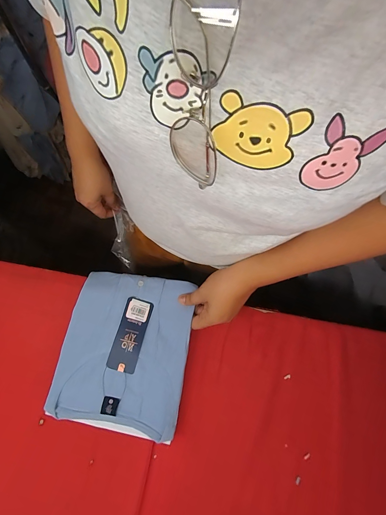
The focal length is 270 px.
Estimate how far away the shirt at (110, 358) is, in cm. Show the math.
Edge pixels: (143, 276), (107, 429)
Actual size: about 26.5 cm
Apparent size = sqrt((143 - 107)^2 + (429 - 276)^2) = 157 px
Depth = focal length * actual size / apparent size = 270 * 26.5 / 157 = 45.6 cm
